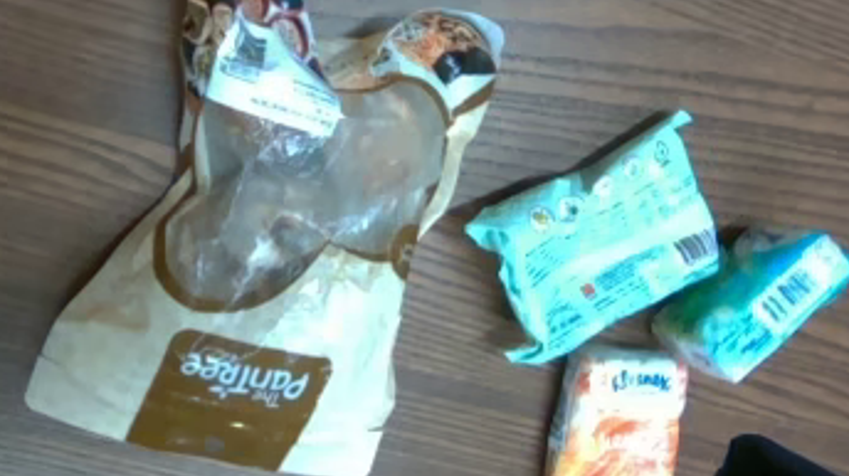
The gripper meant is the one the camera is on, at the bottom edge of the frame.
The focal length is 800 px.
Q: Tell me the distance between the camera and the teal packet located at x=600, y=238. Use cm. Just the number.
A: 35.2
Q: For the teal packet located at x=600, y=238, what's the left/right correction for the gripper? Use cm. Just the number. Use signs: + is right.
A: +12.0
